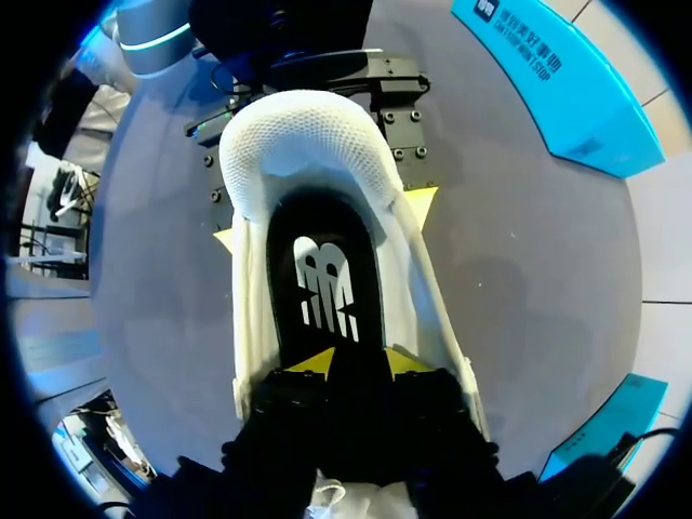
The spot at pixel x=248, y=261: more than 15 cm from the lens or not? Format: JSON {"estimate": false}
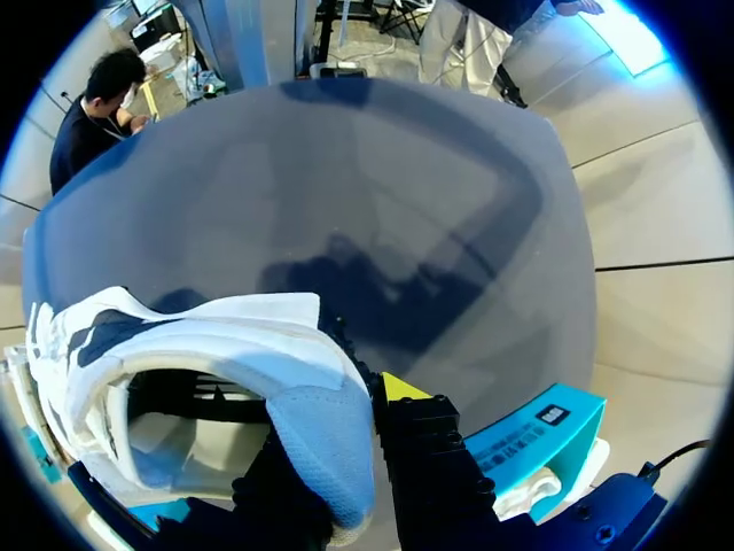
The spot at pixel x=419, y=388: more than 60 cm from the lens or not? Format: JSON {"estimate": false}
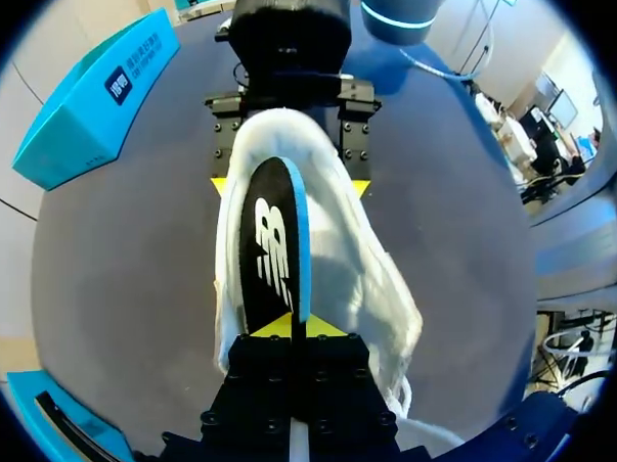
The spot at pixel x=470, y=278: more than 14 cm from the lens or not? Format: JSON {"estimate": true}
